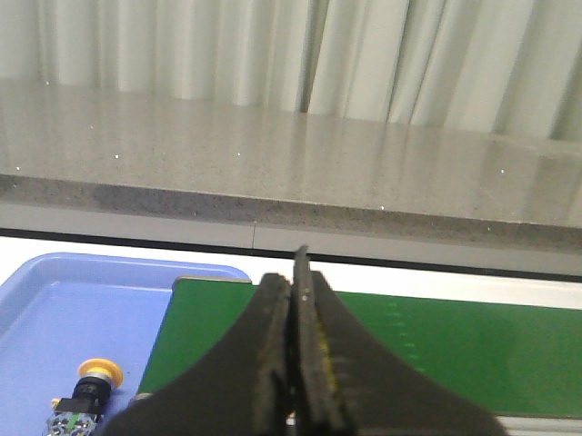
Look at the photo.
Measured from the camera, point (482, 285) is 25.4 inches away.
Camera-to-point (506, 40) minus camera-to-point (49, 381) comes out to 29.6 inches.
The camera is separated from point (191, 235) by 25.2 inches.
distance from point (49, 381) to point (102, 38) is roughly 36.7 inches
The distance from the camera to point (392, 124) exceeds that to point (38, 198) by 22.2 inches.
